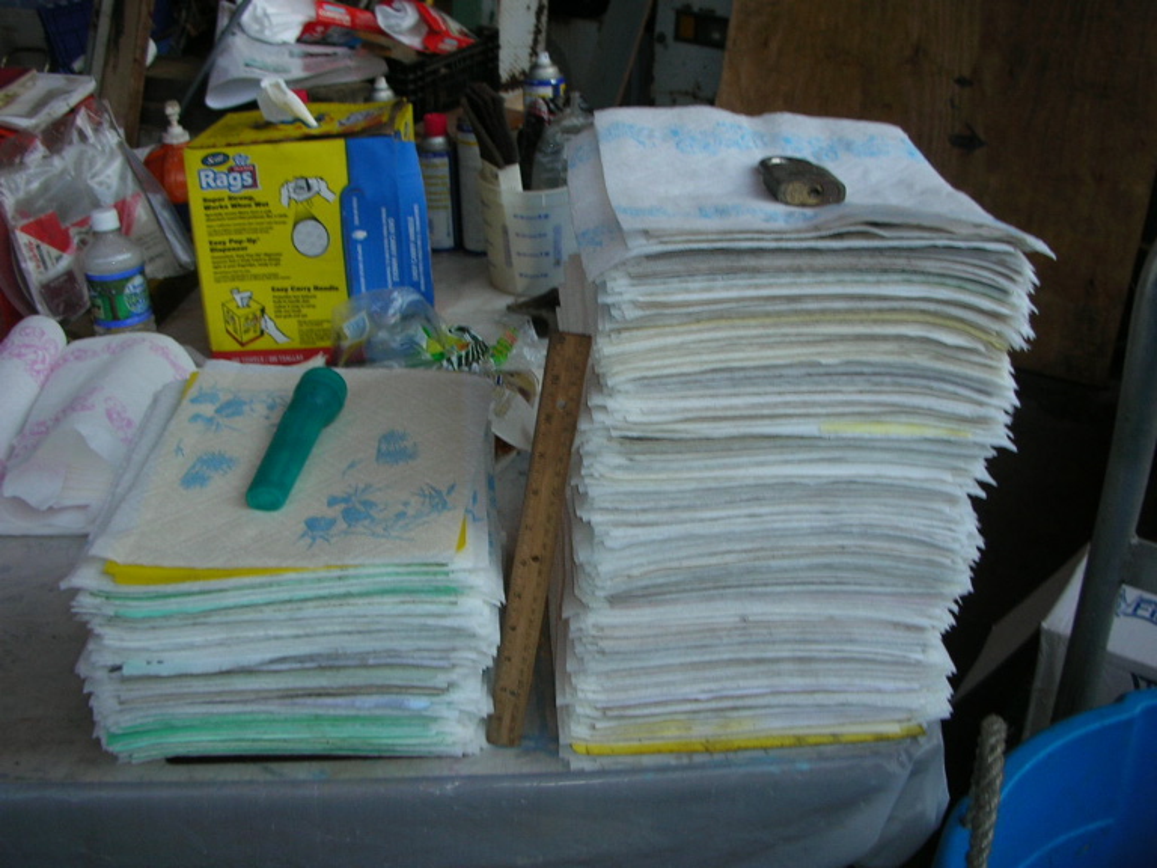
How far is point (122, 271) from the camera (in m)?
1.452
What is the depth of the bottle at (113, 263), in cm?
148.8
